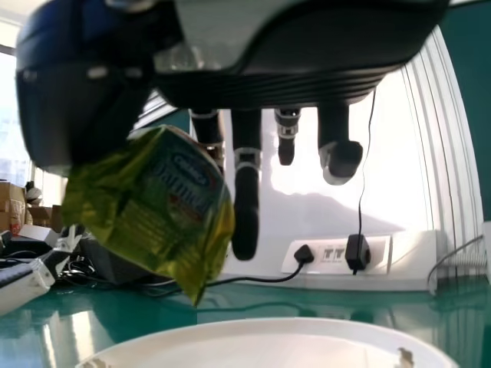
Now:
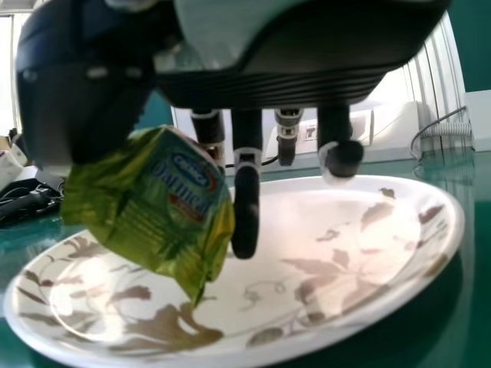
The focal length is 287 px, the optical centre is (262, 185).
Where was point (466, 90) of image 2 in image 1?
[484, 220]
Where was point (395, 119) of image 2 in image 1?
[413, 248]
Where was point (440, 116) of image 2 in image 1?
[458, 246]
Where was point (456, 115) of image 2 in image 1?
[473, 245]
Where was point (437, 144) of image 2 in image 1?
[452, 273]
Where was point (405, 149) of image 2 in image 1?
[422, 280]
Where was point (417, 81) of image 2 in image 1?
[437, 208]
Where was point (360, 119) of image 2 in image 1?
[379, 244]
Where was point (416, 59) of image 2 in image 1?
[437, 186]
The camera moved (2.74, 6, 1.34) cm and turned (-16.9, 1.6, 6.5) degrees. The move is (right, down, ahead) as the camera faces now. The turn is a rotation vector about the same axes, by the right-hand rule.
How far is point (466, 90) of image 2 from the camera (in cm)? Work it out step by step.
In image 1: (484, 220)
Lens distortion: too large to triangulate
Depth by eye ≈ 45.4 cm
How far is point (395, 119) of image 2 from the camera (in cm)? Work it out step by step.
In image 1: (413, 248)
Lens distortion: too large to triangulate
Depth by eye ≈ 49.6 cm
